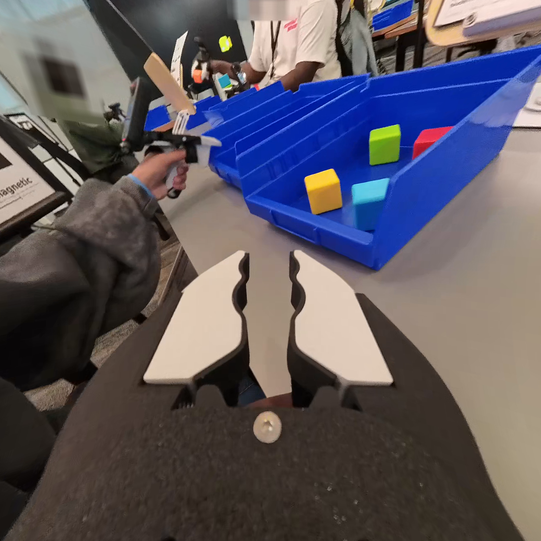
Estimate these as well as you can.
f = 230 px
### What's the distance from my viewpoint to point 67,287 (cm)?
approximately 28.8 centimetres

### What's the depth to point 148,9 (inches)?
approximately 105.9 inches

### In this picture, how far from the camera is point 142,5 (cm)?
approximately 265.5 centimetres

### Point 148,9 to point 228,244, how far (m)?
approximately 4.091 metres

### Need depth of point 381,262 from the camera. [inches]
approximately 8.6 inches

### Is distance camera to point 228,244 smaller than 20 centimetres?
no

